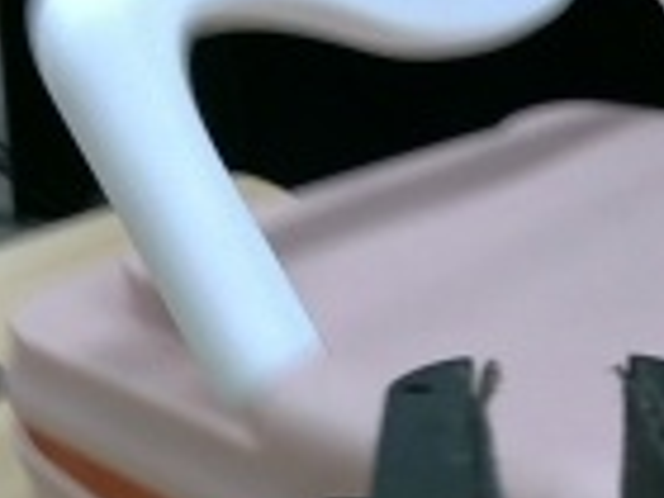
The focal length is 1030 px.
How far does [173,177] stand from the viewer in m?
0.159

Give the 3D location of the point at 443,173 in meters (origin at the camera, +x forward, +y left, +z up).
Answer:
(0.251, -0.028, 0.018)

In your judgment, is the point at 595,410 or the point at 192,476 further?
the point at 192,476

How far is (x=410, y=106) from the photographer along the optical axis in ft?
4.617

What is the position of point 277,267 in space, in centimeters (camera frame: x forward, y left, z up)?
(16.6, 0.8, -0.3)

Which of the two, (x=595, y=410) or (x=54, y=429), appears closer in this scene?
(x=595, y=410)

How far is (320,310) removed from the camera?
181 mm

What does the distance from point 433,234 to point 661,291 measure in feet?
0.165

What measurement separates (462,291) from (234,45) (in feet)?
4.622

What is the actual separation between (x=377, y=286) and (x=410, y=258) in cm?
1.5

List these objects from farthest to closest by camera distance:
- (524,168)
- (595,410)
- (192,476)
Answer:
(524,168)
(192,476)
(595,410)

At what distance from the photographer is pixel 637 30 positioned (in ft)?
3.218

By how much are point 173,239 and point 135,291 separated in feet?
0.180

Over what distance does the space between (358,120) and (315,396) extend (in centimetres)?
135.2

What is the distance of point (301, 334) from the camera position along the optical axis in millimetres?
164

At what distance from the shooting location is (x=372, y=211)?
229mm

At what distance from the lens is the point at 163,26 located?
163mm

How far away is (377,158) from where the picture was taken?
58.46 inches

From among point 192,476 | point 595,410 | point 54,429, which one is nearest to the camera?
point 595,410

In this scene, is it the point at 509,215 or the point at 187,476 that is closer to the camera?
the point at 187,476

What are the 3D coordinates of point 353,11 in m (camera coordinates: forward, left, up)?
(0.187, -0.005, 0.041)

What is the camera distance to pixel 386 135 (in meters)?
1.459

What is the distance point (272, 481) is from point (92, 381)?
46mm
